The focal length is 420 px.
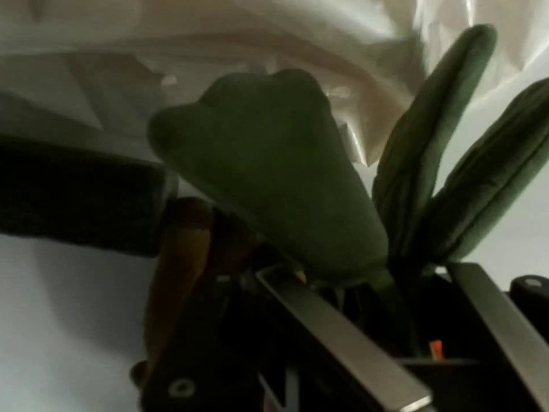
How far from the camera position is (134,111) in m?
0.24

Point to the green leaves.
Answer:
(287, 165)

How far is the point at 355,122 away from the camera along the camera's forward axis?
23.3 cm

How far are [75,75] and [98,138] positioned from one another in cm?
3.5

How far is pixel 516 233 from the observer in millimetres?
242

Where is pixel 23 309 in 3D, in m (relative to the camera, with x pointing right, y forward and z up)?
(-0.165, 0.291, -0.068)

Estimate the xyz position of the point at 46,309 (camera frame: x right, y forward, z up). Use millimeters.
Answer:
(-150, 289, -68)

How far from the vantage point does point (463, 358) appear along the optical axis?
9.7 cm

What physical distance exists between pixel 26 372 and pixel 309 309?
0.28 metres

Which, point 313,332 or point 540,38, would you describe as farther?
point 540,38

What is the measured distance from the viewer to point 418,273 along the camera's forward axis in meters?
0.13

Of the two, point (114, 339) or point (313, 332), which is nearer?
point (313, 332)

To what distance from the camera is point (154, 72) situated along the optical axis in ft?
0.78

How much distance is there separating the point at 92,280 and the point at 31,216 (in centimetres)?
6.4

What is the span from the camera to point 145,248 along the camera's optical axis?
0.23 metres

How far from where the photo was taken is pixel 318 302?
110 millimetres

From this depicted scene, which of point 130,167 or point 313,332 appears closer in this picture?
point 313,332

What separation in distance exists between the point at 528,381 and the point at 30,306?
0.986ft
